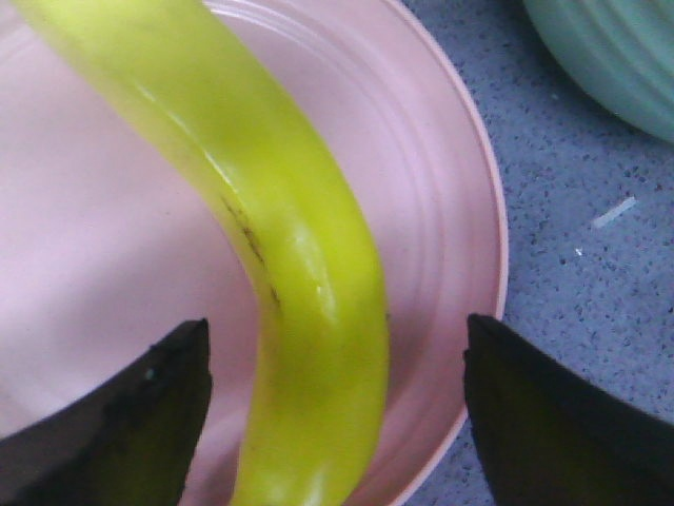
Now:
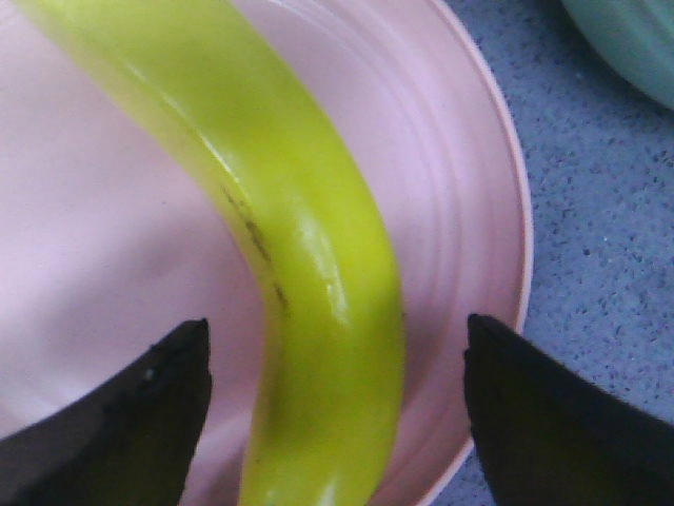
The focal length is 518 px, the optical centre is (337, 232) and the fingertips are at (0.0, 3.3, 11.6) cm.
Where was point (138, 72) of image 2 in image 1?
[148, 94]
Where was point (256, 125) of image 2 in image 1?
[252, 140]
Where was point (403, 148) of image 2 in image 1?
[390, 163]
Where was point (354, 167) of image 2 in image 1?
[341, 179]
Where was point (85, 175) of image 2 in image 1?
[95, 187]
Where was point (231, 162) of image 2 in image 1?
[230, 175]
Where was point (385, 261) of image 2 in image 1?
[371, 265]
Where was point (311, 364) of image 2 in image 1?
[302, 362]
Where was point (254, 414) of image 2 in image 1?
[249, 411]
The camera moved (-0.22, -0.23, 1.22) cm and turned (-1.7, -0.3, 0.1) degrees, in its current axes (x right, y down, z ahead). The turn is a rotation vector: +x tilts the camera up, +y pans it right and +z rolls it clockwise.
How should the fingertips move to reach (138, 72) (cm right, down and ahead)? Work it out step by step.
Match in image 1: (148, 94)
Lens distortion: small
Corrected for the turn = (148, 94) rotated by (1.7, 0.3, -0.1) degrees = (149, 78)
Disparity in x = 149 - 138 = 11 px
Pixels from centre = 149 - 337 = -188 px
Depth = (focal length * move right - pixels from centre * move ahead) / disparity = (518 * (-0.22) - (-188) * 1.22) / 11 = (-113.96 - (-229.36)) / 11 = 115.4 / 11 = 10.5 cm
Right of the camera = (x - centre x) * depth / focal length = (138 - 337) * 10.5 / 518 = -4.0 cm
Down from the camera = (y - centre y) * depth / focal length = (72 - 232) * 10.5 / 518 = -3.2 cm
From the fingertips = (right, down, depth) - fingertips = (-4.0, -3.2, 10.5) - (0.0, 3.3, 11.6) = (-4.0, -6.5, -1.1) cm
Between the fingers? no
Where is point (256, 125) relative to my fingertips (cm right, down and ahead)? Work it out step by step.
Match in image 1: (252, 140)
Lens distortion: small
Corrected for the turn = (252, 140) rotated by (1.7, 0.3, -0.1) degrees = (254, 124)
Disparity in x = 254 - 256 = -2 px, too small to triangulate
Depth ≈ 11.2 cm
Right of the camera = (x - centre x) * depth / focal length = (256 - 337) * 11.2 / 518 = -1.8 cm
Down from the camera = (y - centre y) * depth / focal length = (125 - 232) * 11.2 / 518 = -2.3 cm
From the fingertips = (right, down, depth) - fingertips = (-1.8, -2.3, 11.2) - (0.0, 3.3, 11.6) = (-1.8, -5.6, -0.4) cm
Between the fingers? no
